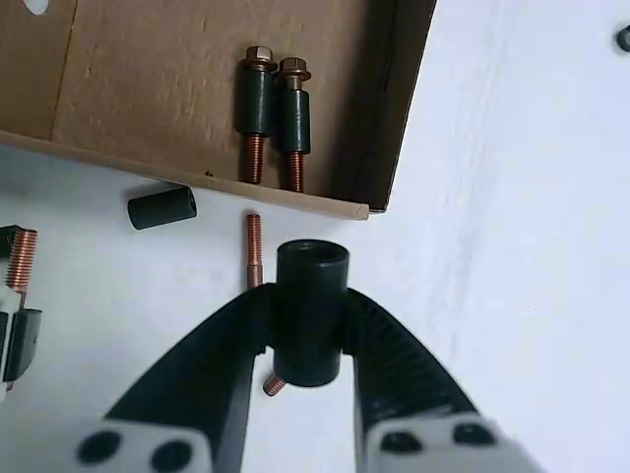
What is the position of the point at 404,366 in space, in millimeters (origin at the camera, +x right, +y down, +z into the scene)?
(18, 30, 102)

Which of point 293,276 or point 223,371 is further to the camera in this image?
point 293,276

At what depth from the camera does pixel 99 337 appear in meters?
0.257

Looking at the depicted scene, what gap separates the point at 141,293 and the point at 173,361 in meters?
0.173

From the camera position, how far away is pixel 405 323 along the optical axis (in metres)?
0.266

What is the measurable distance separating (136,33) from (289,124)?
10.4cm

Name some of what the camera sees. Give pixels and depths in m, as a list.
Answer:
- black sleeve (310, 336): 0.127 m
- loose sleeve (162, 207): 0.243 m

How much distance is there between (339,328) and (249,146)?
0.485 feet

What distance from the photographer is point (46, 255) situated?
0.835 ft

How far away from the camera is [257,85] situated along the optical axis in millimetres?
242

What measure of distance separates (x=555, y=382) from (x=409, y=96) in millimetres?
196

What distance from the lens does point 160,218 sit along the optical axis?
0.803ft

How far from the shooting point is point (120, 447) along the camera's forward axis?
7.3cm

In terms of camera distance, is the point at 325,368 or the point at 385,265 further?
the point at 385,265

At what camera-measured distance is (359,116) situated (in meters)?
0.259

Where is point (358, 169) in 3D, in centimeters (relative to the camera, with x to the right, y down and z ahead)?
(2.0, -3.9, 25.8)

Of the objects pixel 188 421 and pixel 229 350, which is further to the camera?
pixel 229 350

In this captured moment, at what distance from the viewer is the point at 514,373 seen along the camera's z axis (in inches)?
10.61
